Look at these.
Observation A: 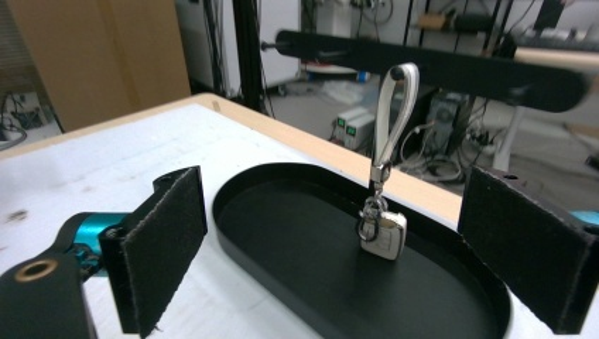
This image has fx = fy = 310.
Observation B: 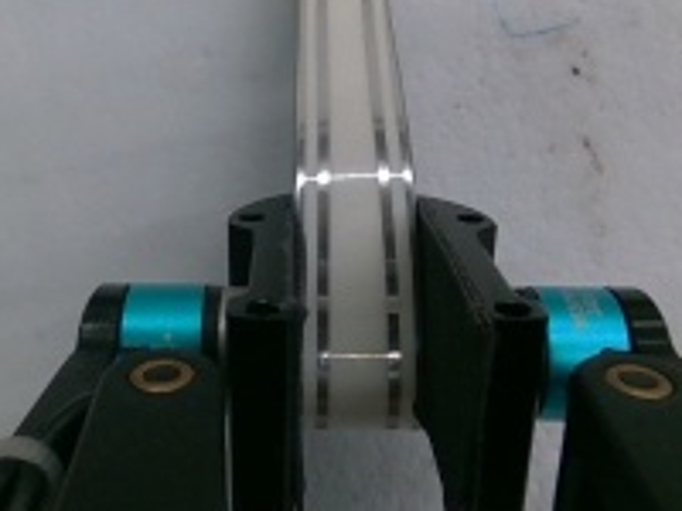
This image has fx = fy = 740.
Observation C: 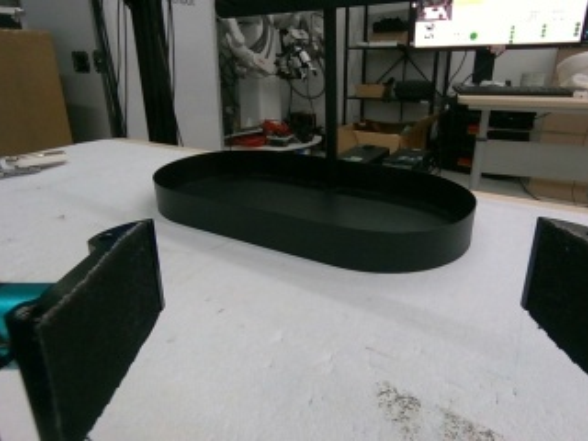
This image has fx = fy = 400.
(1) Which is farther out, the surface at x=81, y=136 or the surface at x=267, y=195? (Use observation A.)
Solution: the surface at x=81, y=136
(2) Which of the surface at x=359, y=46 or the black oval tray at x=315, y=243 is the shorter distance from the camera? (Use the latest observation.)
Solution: the black oval tray at x=315, y=243
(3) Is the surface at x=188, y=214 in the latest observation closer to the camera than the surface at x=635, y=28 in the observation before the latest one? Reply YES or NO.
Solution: NO
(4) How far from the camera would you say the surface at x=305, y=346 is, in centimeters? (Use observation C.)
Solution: 19.8 centimetres
